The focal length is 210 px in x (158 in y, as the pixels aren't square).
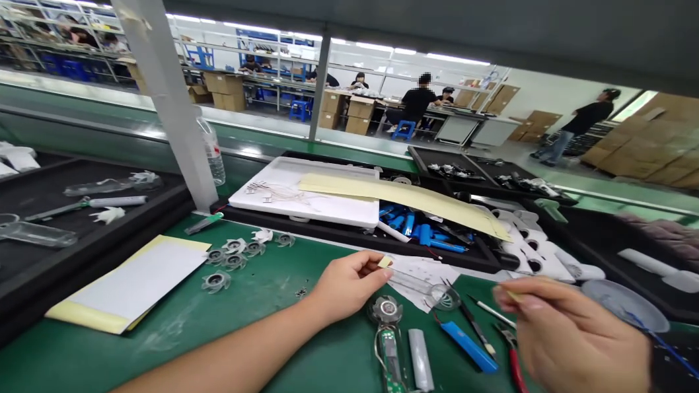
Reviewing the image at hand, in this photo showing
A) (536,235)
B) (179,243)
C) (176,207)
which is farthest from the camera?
(536,235)

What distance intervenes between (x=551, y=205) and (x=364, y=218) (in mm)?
663

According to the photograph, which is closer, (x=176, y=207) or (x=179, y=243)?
(x=179, y=243)

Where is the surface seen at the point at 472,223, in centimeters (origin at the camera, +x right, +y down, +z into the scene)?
(26.0, 7.7, 46.0)

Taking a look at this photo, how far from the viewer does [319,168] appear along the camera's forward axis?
516 mm

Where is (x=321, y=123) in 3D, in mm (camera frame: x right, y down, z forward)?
(-481, -1617, 3480)

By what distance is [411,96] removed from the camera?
356.7 cm

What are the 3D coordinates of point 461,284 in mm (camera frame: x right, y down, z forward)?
(190, 202, 365)

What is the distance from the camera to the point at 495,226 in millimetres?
490

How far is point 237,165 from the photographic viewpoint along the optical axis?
2.522 ft

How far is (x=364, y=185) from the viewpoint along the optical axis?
462mm

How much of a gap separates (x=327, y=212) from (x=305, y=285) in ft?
0.519

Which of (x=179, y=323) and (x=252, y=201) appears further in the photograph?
(x=252, y=201)

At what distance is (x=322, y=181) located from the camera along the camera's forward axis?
0.458m

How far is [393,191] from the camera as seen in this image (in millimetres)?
464

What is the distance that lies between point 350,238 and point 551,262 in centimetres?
43.6

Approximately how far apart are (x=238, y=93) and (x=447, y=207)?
15.769 ft

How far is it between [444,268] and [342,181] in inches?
11.77

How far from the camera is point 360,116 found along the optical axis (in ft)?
11.920

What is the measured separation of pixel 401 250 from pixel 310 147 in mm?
768

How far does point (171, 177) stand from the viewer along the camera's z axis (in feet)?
1.296

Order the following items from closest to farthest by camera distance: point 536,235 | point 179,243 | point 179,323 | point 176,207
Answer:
point 179,323 < point 179,243 < point 176,207 < point 536,235

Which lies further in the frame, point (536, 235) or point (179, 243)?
point (536, 235)
